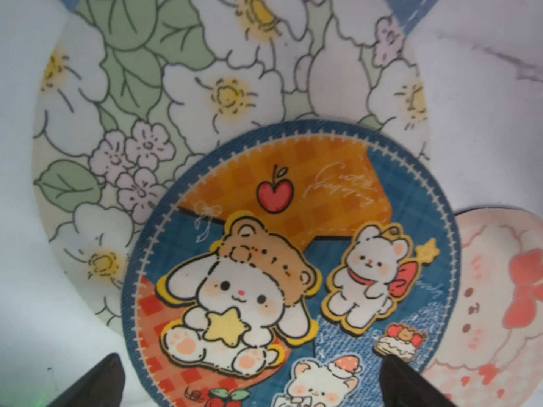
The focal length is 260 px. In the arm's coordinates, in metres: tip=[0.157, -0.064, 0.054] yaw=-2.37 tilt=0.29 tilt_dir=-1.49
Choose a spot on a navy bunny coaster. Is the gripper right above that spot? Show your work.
Navy bunny coaster: at (291, 283)
Where the gripper would land: (244, 315)
Offset right in the picture ≈ 0.024 m
Offset up in the picture ≈ 0.014 m
Picture right, in the arm's axes = (cos(yaw), sin(yaw)) = (cos(-2.37), sin(-2.37)) = (-0.717, -0.697)
Picture up, in the arm's axes = (-sin(yaw), cos(yaw)) = (0.697, -0.717)
Move = offset right · picture right + offset up · picture up = 0.024 · (-0.717, -0.697) + 0.014 · (0.697, -0.717) = (-0.007, -0.027) m
Goal = tip + move = (0.157, -0.064) + (-0.007, -0.027) = (0.150, -0.091) m
Distance to move = √((-0.007)² + (-0.027)²) = 0.028 m
Lined up (within 0.02 m)? 0.028 ≥ 0.02, so no
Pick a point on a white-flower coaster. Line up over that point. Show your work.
White-flower coaster: at (172, 97)
Where the gripper would land: (244, 315)
Offset right in the picture ≈ -0.026 m
Offset up in the picture ≈ 0.092 m
Picture right, in the arm's axes = (cos(yaw), sin(yaw)) = (cos(-2.37), sin(-2.37)) = (-0.717, -0.697)
Picture up, in the arm's axes = (-sin(yaw), cos(yaw)) = (0.697, -0.717)
Move = offset right · picture right + offset up · picture up = -0.026 · (-0.717, -0.697) + 0.092 · (0.697, -0.717) = (0.083, -0.048) m
Goal = tip + move = (0.157, -0.064) + (0.083, -0.048) = (0.240, -0.112) m
Distance to move = √(0.083² + (-0.048)²) = 0.096 m
Lined up before moving (within 0.02 m)? 0.096 ≥ 0.02, so no
